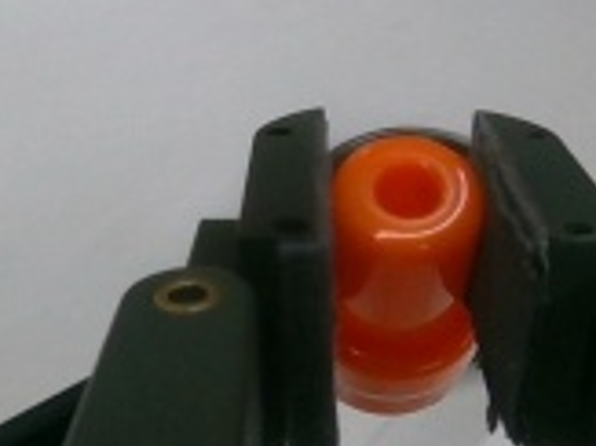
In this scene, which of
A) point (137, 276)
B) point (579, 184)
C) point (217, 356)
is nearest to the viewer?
point (217, 356)

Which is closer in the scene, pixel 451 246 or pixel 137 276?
pixel 451 246

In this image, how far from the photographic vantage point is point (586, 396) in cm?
8.6

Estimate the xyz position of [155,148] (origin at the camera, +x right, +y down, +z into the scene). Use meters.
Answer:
(-0.039, -0.020, 0.222)

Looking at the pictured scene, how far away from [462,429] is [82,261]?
0.099 m

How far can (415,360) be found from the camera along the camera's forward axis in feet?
0.343

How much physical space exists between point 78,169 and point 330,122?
2.88 inches

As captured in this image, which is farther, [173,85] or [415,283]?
[173,85]

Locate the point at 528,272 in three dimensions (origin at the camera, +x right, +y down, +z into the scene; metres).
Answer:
(0.025, 0.005, 0.085)

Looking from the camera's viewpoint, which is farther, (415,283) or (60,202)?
(60,202)

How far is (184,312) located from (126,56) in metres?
0.183

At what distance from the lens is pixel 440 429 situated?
17.8 cm

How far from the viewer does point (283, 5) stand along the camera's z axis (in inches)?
10.62

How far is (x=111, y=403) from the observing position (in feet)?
0.208

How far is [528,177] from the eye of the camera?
0.307 ft

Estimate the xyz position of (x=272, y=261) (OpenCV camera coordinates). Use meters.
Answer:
(-0.003, 0.004, 0.081)

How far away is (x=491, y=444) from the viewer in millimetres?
177

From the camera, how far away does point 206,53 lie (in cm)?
25.0

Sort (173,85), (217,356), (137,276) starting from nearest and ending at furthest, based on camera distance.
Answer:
(217,356)
(137,276)
(173,85)

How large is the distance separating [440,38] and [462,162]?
17.5cm

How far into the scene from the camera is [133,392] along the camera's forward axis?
6.5 cm
